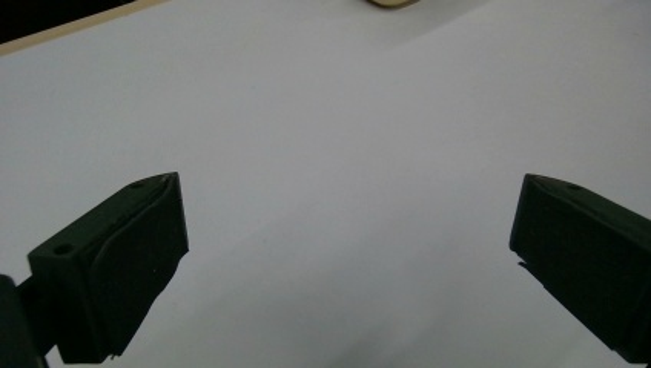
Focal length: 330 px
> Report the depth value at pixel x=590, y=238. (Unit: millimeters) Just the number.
70
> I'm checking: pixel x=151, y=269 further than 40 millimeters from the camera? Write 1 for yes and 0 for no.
1
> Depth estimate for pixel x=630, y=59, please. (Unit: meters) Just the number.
0.251
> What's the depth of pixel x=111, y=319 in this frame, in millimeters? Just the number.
63
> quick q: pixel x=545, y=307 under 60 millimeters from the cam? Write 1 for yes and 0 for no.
0
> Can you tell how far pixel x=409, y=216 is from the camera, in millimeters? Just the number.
177
